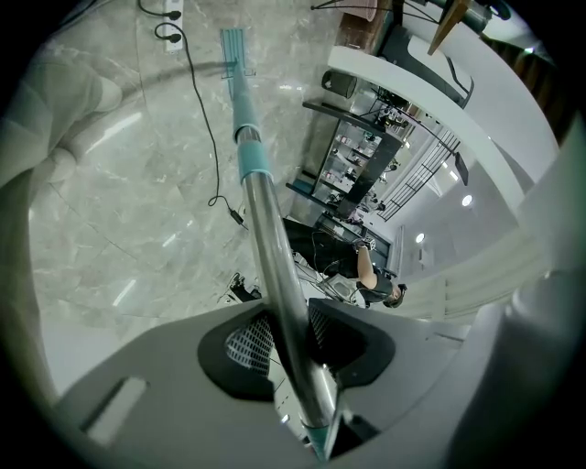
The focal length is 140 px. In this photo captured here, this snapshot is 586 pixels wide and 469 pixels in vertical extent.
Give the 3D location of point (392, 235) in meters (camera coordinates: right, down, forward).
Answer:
(5.740, 0.150, 6.938)

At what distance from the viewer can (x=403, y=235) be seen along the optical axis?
6481 millimetres

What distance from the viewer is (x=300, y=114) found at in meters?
0.993

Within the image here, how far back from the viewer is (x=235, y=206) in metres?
1.052

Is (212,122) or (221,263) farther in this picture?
(221,263)

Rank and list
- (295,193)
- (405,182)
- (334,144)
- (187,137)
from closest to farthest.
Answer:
(187,137)
(334,144)
(295,193)
(405,182)

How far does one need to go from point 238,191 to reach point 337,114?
0.971 meters

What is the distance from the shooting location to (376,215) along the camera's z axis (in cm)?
726.3

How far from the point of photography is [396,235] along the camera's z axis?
6.888 metres

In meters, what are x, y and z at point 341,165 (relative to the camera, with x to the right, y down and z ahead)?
(0.574, -0.803, 1.486)

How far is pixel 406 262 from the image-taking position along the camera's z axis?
533.0 centimetres

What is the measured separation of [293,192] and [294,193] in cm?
8.2

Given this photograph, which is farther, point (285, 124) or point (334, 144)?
point (334, 144)

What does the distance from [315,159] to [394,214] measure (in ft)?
23.883

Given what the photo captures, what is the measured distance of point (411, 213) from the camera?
19.652 ft

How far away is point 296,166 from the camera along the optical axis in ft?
5.234

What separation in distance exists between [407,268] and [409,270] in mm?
162
